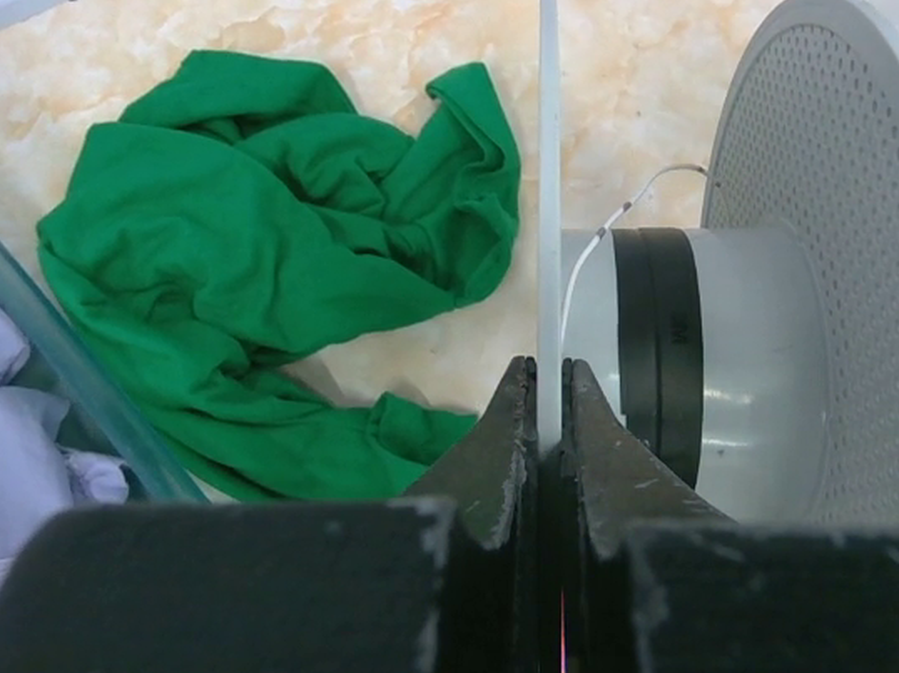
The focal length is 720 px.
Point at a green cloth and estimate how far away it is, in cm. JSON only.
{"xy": [268, 229], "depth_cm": 35.1}
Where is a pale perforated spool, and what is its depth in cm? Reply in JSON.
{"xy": [834, 166], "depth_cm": 14.9}
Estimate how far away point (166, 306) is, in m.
0.345
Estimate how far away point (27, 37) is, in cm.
42.6
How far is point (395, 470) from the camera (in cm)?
33.9
